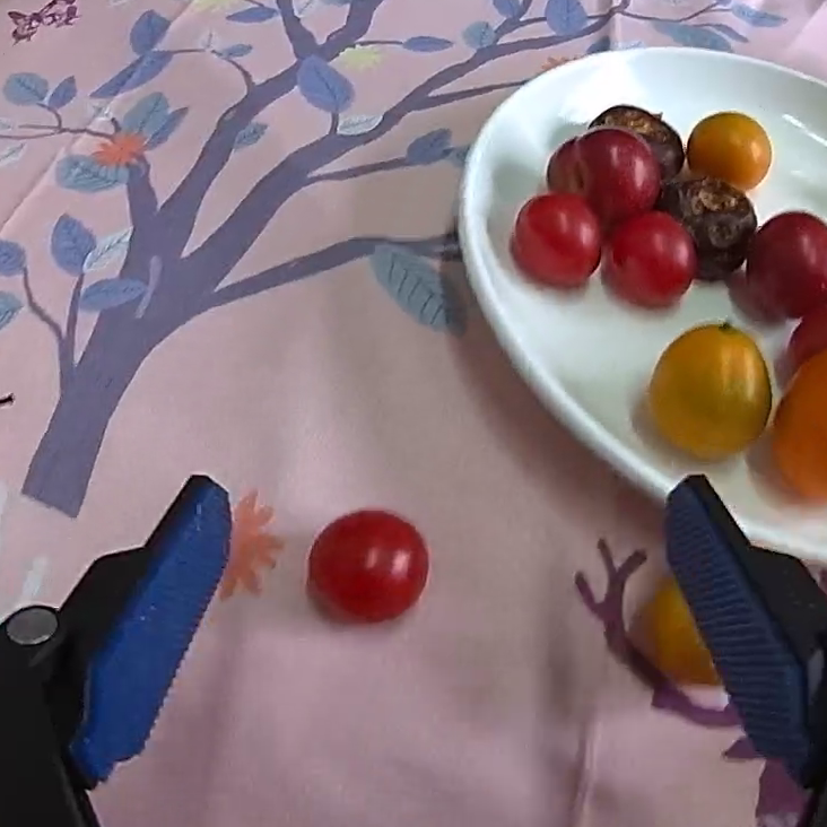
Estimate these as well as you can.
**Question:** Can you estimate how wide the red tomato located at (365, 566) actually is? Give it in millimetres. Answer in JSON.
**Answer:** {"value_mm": 29}

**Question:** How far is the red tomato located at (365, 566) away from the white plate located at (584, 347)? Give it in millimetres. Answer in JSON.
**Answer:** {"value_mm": 106}

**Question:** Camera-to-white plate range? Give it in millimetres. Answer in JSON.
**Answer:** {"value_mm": 226}

